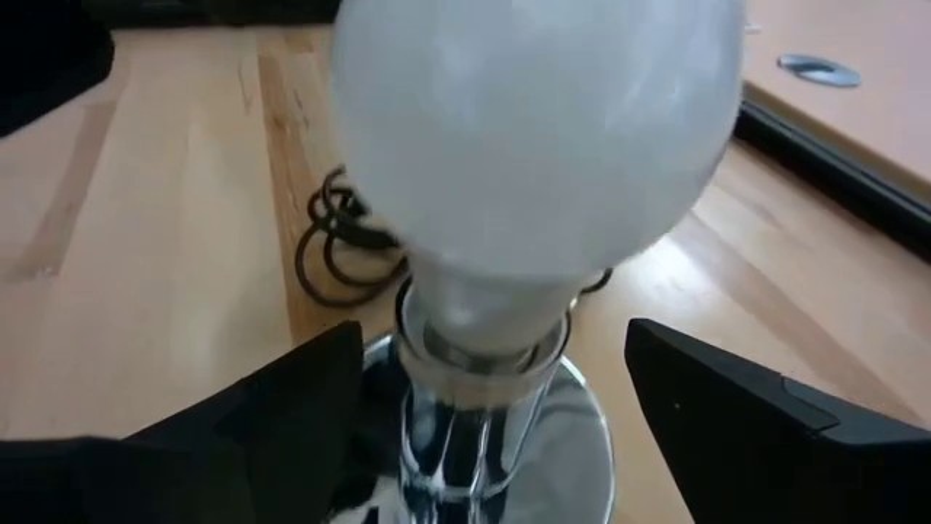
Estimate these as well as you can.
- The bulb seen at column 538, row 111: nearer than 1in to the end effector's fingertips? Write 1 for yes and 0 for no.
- 0
